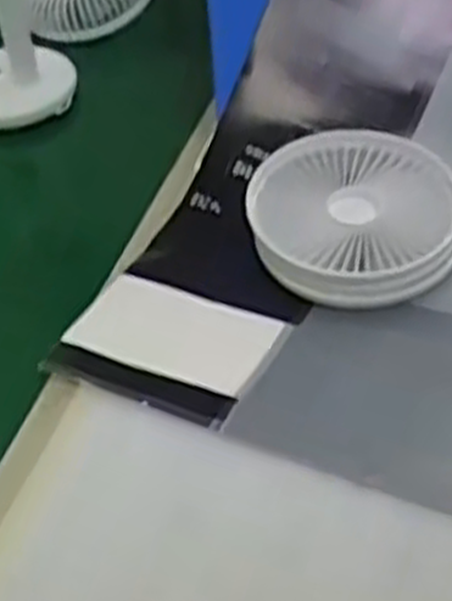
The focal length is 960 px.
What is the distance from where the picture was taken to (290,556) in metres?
0.490

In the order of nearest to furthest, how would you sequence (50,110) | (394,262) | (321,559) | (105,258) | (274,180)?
1. (321,559)
2. (394,262)
3. (274,180)
4. (50,110)
5. (105,258)

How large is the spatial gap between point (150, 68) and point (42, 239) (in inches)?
7.00

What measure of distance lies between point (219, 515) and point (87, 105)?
0.455 m

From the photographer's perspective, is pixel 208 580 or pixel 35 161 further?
pixel 35 161

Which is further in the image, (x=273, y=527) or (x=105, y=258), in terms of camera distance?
(x=105, y=258)

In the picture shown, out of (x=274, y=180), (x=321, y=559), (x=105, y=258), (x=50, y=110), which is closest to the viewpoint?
(x=321, y=559)

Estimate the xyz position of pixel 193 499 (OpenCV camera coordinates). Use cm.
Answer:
(-1.8, 10.8, 51.5)

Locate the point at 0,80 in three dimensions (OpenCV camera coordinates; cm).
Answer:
(-18.7, -18.0, 84.9)

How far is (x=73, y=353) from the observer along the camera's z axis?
1.924 feet

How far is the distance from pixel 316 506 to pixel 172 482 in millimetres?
80

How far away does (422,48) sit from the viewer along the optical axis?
27.75 inches

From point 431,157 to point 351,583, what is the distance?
30.2 cm

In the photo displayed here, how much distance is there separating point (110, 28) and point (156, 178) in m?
0.140

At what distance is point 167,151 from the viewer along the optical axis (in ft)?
2.853

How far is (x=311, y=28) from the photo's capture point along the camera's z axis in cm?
71.1

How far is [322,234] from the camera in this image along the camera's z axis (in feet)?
1.999

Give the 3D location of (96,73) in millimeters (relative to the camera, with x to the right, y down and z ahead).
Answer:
(-109, -189, 862)

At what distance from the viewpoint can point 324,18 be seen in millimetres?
706

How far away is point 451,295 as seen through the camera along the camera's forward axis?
587mm

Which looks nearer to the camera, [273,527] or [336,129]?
[273,527]

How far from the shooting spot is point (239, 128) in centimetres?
71.6

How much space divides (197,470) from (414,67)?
1.181 ft
